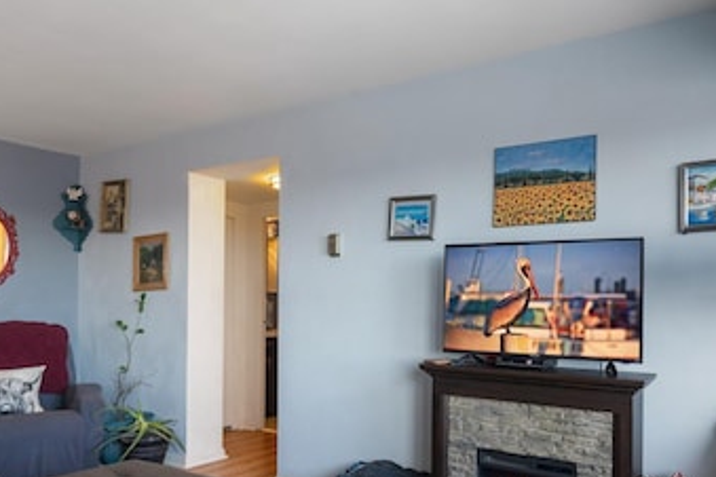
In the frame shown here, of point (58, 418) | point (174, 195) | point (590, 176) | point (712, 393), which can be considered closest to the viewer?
point (712, 393)

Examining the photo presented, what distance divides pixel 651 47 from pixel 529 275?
118cm

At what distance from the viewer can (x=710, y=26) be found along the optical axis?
2.59m

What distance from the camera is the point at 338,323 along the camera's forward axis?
3.58 m

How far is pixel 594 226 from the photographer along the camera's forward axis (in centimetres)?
276

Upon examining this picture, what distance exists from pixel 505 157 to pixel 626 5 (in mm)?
849

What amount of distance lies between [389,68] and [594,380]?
1.98m

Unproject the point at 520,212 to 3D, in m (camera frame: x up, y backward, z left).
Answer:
(0.12, -2.98, -0.84)

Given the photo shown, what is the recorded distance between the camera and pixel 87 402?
4.02 m

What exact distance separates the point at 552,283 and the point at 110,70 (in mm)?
2654

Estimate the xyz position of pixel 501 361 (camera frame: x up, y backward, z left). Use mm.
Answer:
(-610, -2785, -709)

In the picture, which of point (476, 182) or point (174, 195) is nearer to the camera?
point (476, 182)

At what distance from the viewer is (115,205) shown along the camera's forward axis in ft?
16.6

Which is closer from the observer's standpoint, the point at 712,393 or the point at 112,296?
the point at 712,393

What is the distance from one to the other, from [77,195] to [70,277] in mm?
714

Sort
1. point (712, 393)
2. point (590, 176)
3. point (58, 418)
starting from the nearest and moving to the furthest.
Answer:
1. point (712, 393)
2. point (590, 176)
3. point (58, 418)

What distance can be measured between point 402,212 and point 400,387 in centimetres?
100

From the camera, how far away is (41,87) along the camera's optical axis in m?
3.76

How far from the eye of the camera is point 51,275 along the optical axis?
5126 millimetres

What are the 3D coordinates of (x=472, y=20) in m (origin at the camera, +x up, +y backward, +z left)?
(0.98, -2.77, -0.53)

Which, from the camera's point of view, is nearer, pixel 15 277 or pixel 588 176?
pixel 588 176

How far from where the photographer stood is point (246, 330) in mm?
5772

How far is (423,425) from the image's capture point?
316 cm
